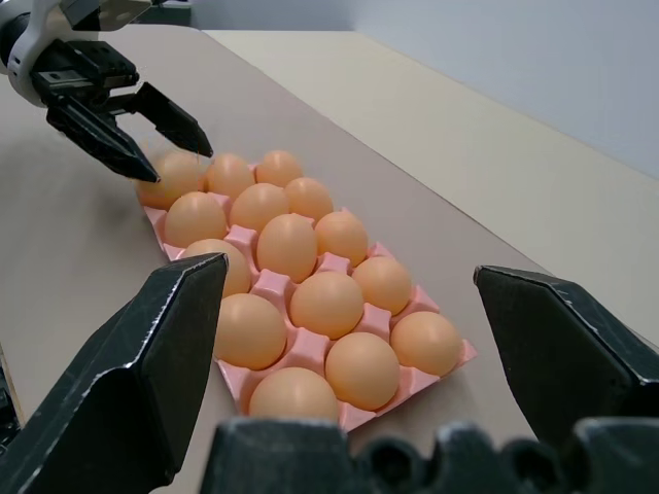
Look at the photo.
Kindly provide the distance between the carton at <414, 382> and the spot at <513, 361>. -> around 5.6 inches
Please report the distance between the lens and the carton at <414, 382>. -> around 8.6 inches
From the camera's point of view, is the spot at <362, 132> or the spot at <161, 272> farther away? -> the spot at <362, 132>
How far does the camera sit from the spot at <55, 302>? -> around 9.7 inches
how much further is the spot at <42, 71> than the spot at <210, 293> from the cam -> around 6.5 inches
